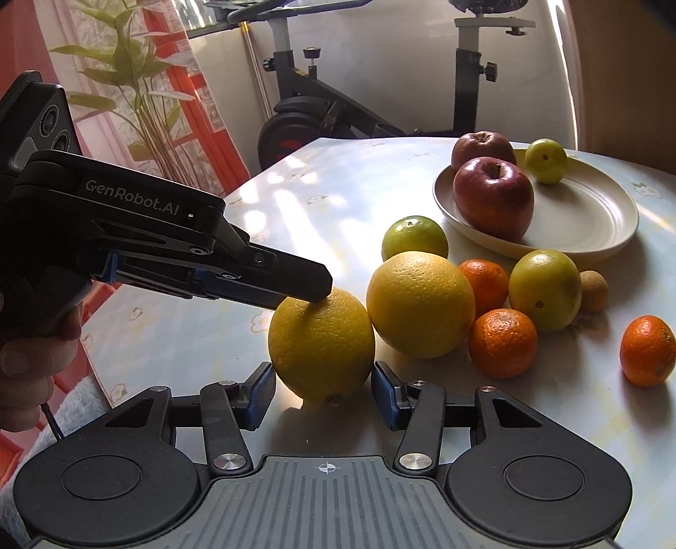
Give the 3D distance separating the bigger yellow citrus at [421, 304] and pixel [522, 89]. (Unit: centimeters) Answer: ~104.9 cm
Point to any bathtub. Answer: Not in view
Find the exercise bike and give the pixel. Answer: [338, 103]
